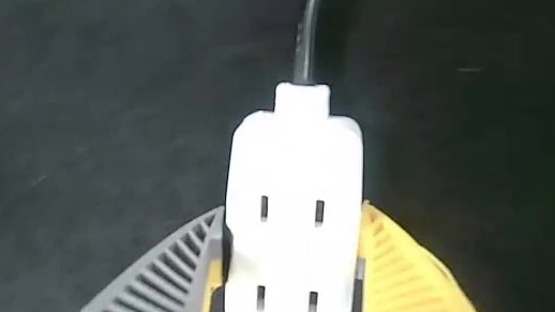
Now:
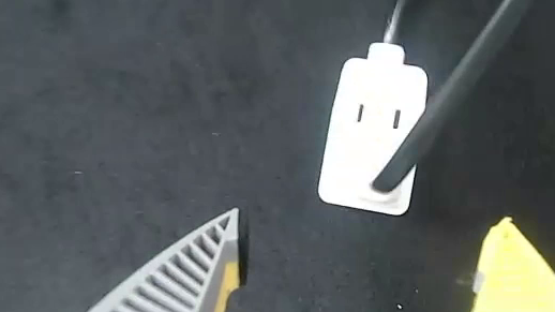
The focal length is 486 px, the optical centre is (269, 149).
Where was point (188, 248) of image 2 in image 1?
on the gripper
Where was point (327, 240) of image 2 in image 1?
hidden
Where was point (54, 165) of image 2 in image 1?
[14, 178]
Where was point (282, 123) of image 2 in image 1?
hidden
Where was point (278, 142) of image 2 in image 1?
hidden
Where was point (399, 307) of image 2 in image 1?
out of view
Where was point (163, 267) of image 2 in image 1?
on the gripper
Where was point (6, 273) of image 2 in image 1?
out of view
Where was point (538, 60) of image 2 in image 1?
out of view
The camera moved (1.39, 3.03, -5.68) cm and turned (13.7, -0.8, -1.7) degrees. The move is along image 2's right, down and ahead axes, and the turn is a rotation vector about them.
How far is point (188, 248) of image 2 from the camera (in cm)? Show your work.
Same point in image 1: it moves with the camera, so can't triangulate
Depth ~ 11.2 cm
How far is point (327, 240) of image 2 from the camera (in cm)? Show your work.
Same point in image 1: hidden, so can't triangulate
Depth ~ 17.3 cm
